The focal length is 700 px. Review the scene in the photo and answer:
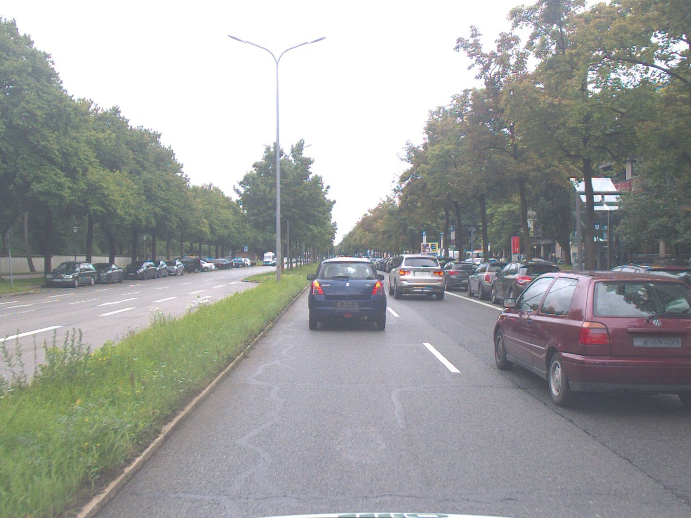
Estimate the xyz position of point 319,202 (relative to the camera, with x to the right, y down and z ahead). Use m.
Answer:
(-1.93, -4.04, 52.03)

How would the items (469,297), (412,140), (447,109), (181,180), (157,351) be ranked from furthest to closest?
(181,180) → (412,140) → (447,109) → (469,297) → (157,351)

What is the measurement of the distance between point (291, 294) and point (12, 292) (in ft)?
58.2

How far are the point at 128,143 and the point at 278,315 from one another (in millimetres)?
48954

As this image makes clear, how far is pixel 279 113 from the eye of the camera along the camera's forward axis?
29.8 m

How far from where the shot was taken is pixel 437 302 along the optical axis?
24337mm

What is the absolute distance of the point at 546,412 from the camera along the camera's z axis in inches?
275

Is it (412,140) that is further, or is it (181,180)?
(181,180)

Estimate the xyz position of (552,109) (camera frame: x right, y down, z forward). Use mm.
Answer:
(6517, -4500, 21880)

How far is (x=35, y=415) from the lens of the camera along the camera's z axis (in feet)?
15.2

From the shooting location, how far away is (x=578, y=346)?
6.91m

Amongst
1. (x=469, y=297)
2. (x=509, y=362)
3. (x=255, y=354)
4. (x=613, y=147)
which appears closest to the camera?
(x=509, y=362)

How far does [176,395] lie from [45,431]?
196cm

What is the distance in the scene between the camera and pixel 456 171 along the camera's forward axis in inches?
1266

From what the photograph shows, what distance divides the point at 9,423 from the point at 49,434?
43 cm

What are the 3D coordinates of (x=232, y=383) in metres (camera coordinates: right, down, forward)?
(-1.37, 1.43, 8.44)

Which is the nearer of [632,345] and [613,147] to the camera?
[632,345]

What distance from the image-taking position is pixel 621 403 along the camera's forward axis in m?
6.89

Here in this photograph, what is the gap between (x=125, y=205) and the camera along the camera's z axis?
49546 millimetres

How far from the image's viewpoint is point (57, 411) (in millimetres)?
4801

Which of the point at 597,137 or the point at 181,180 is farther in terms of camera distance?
the point at 181,180

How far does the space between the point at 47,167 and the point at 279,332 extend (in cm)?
2933

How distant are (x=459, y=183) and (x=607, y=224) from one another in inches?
760
